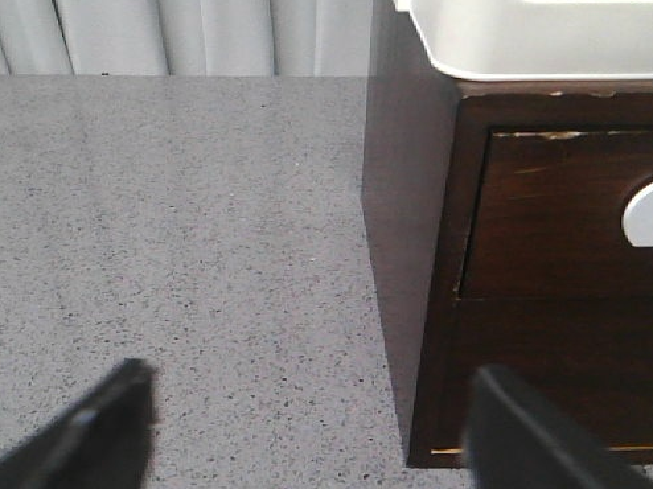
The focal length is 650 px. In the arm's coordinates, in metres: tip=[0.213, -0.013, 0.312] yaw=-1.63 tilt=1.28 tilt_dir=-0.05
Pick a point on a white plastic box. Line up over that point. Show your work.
White plastic box: pixel (525, 11)
Going straight down, the gripper lands: below the image
Gap right in the image ~ 0.069 m
Gap up in the image ~ 0.136 m
Image right, in the arm's axes = (cos(yaw), sin(yaw)) = (cos(-1.63), sin(-1.63)) = (-0.059, -0.998)
Image up, in the arm's axes = (-sin(yaw), cos(yaw)) = (0.998, -0.059)
Move = gap right * image right + gap up * image up = 0.069 * (-0.059, -0.998) + 0.136 * (0.998, -0.059) = (0.132, -0.077) m
New position = tip + move = (0.213, -0.013) + (0.132, -0.077) = (0.345, -0.090) m
Distance to move = sqrt(0.132**2 + (-0.077)**2) = 0.153 m
Already lined up (within 0.02 m)? 0.153 >= 0.02, so no
